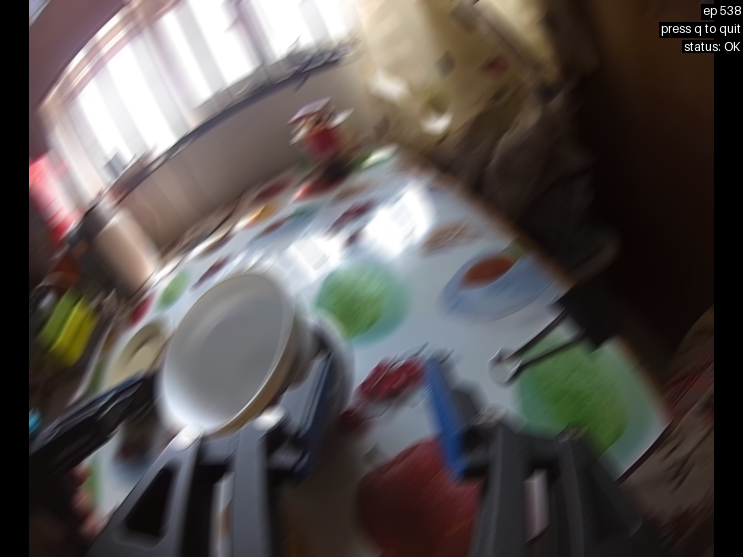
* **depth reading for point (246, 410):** 10.6 cm
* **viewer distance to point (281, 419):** 7.5 cm
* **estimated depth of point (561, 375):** 14.5 cm
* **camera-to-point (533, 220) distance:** 57.4 cm
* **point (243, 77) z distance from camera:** 57.4 cm
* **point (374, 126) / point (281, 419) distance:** 74.1 cm
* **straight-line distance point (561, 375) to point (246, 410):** 17.7 cm
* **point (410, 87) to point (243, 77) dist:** 45.2 cm
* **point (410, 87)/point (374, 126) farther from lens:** point (374, 126)
